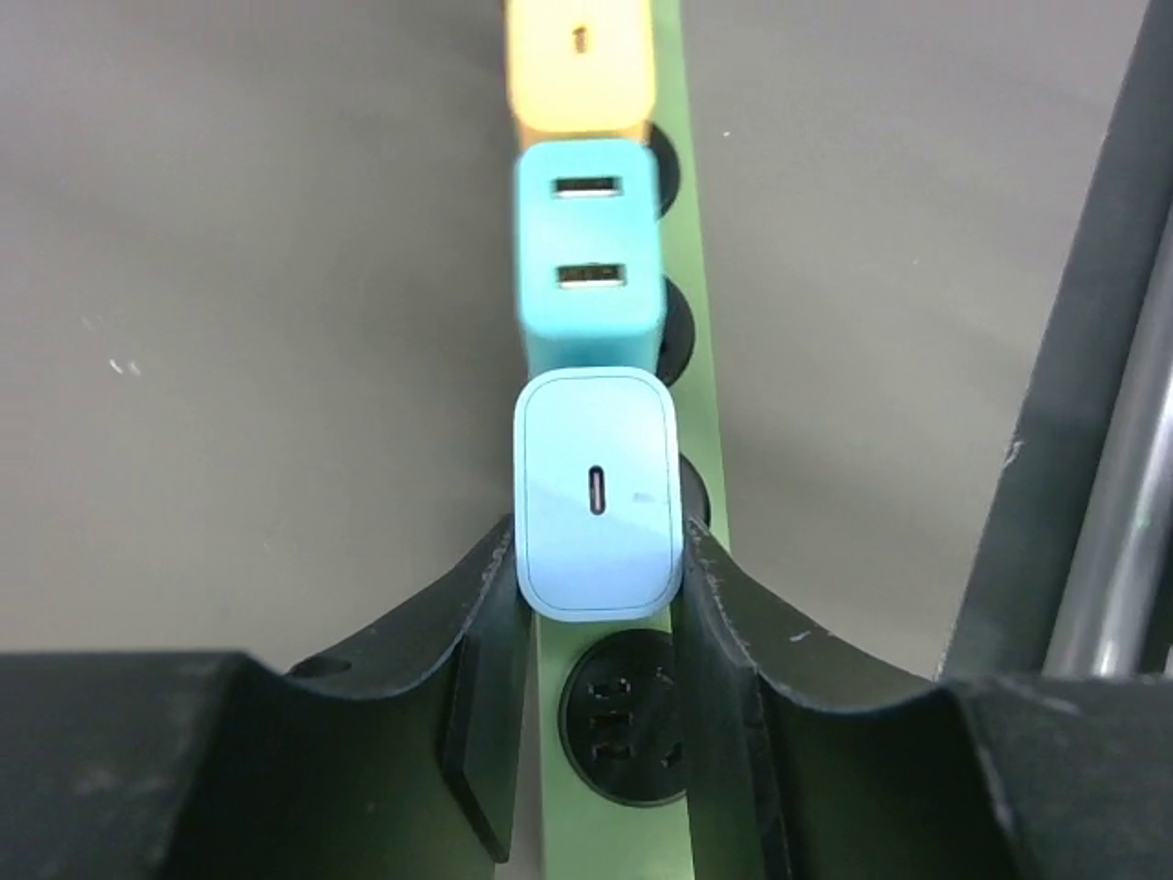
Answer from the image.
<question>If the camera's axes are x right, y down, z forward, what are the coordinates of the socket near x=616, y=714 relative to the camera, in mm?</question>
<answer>(5, 63, 165)</answer>
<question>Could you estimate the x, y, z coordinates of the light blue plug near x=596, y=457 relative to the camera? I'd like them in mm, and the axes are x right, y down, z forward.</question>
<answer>(0, 3, 129)</answer>
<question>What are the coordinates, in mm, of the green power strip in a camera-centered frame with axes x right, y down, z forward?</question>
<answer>(0, 95, 169)</answer>
